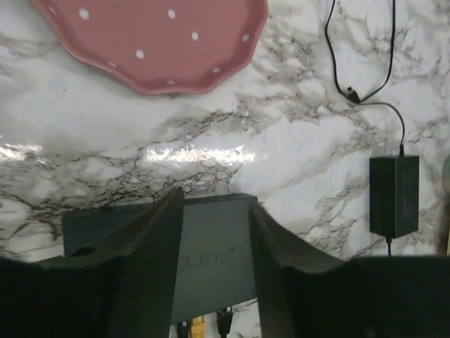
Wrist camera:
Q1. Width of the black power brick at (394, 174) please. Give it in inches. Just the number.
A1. 2.5

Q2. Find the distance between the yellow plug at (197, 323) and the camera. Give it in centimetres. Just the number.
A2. 24.4

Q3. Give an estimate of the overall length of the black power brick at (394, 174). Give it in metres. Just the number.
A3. 0.105

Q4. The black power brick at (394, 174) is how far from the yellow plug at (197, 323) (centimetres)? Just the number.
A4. 29.0

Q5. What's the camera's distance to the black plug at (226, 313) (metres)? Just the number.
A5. 0.258

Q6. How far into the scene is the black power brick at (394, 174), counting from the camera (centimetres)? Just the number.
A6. 34.4

